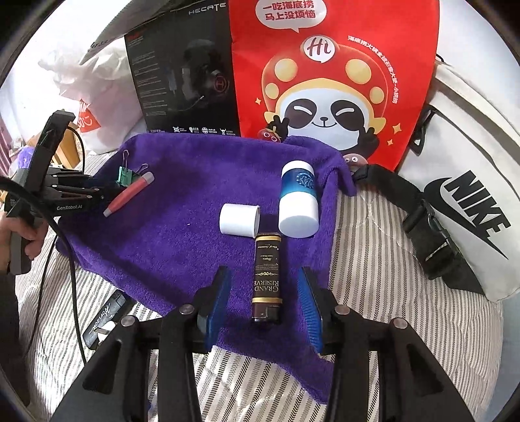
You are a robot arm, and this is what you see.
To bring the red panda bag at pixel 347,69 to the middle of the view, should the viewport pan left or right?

right

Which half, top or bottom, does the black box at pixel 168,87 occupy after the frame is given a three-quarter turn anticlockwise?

top

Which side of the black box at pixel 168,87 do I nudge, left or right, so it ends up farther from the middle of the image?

right

